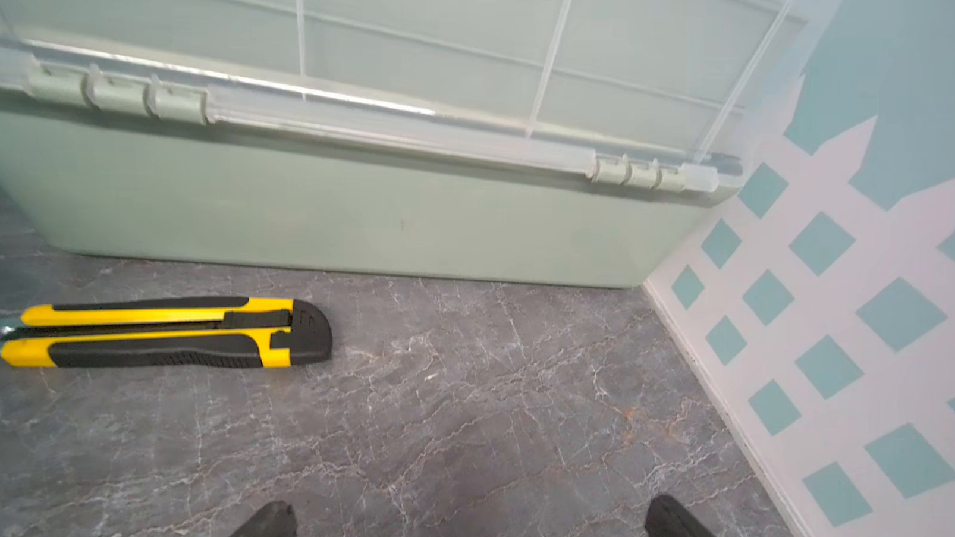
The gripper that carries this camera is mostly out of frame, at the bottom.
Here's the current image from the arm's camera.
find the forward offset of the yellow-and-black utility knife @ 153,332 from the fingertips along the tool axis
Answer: About 11.3cm.
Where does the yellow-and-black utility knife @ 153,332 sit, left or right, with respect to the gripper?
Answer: Left, that's it.
